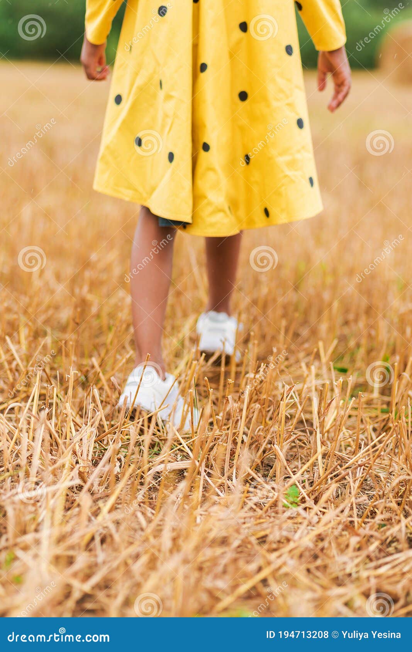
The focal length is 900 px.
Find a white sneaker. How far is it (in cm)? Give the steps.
Location: (158, 396)
Edge pixels: (128, 376), (197, 422)
Size in the image = √((197 − 128)² + (422 − 376)²) = 83 px
Physical size ≈ 15.5 cm
Depth = focal length × physical size / size in the image = 900 × 15.5 / 83 = 168.1 cm
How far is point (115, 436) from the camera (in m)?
1.574
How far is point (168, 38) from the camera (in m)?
1.585
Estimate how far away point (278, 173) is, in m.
1.672
